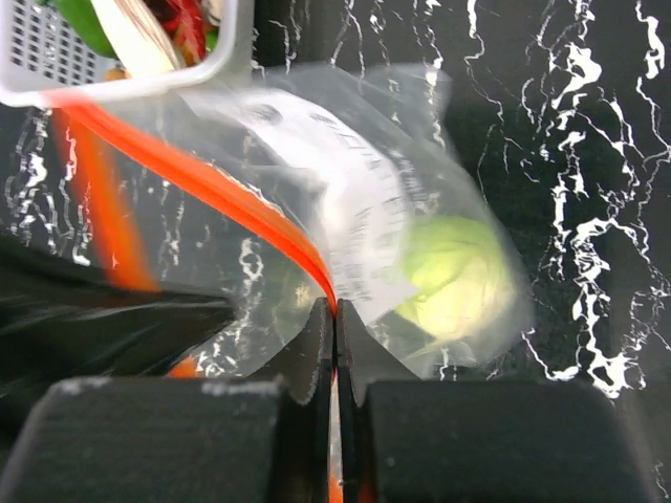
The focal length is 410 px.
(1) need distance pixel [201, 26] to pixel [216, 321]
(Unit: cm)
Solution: 29.7 cm
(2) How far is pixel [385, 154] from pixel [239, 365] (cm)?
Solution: 25.4 cm
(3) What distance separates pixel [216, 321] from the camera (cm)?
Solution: 21.9 cm
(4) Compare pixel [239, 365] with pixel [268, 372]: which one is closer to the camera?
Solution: pixel [268, 372]
